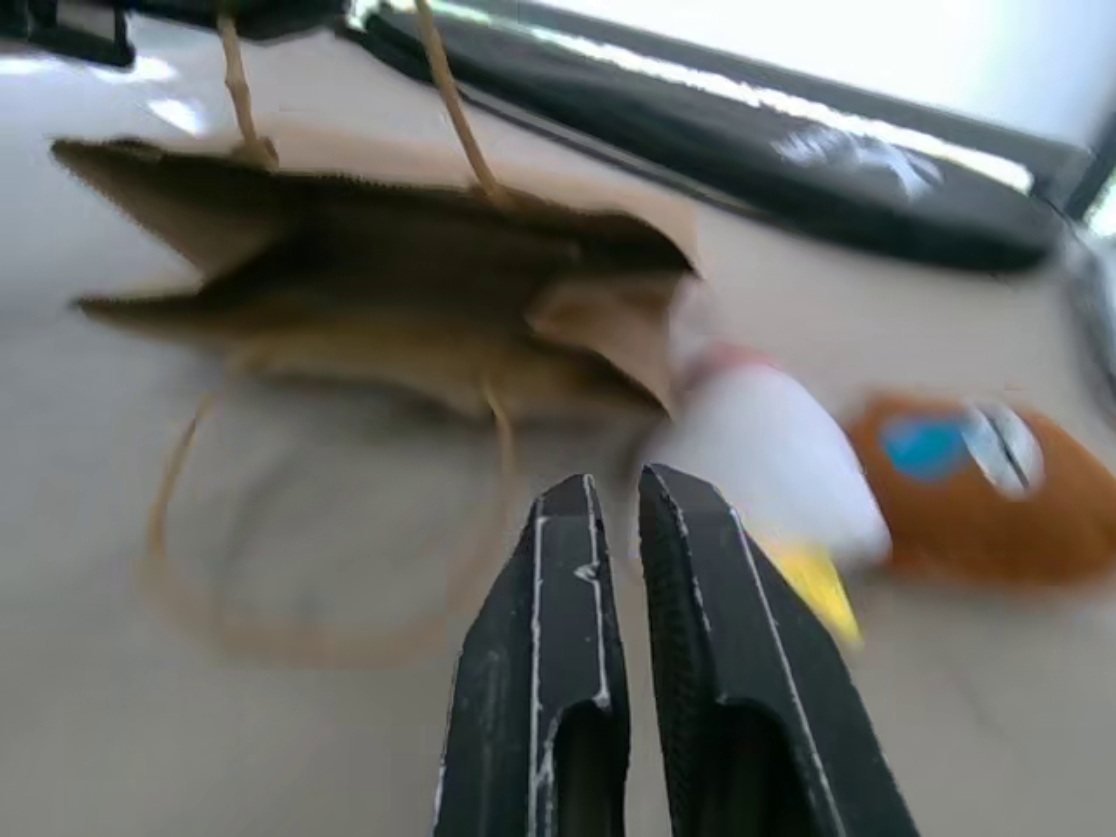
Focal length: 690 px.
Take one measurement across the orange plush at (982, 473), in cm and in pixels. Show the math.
Actual span: about 5.6 cm
Endpoints: (973, 581), (989, 404)
Span in the image = sqrt((989 - 973)^2 + (581 - 404)^2) = 178 px
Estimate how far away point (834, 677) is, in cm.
6.2
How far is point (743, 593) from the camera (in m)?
0.068
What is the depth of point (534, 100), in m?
0.613
